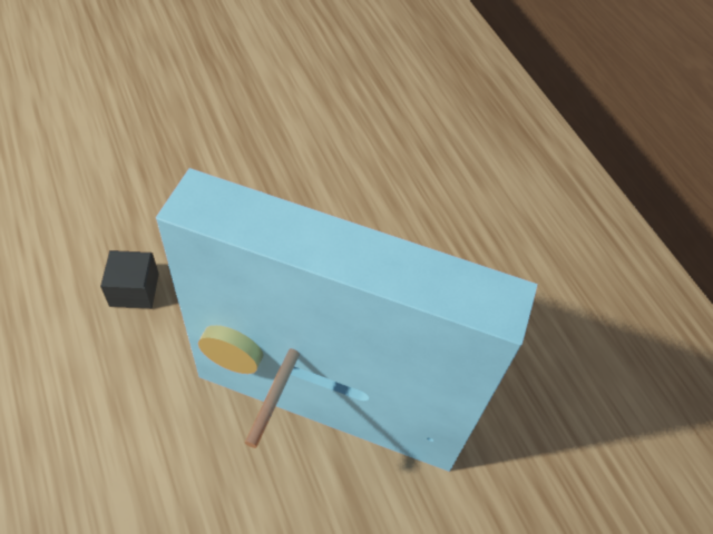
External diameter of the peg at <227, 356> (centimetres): 3.6
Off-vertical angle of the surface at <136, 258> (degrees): 89
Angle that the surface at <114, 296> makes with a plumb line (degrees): 0
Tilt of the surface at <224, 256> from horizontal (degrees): 90
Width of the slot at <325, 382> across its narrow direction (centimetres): 1.3
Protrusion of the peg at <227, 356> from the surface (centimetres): 0.9
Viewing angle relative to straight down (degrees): 34
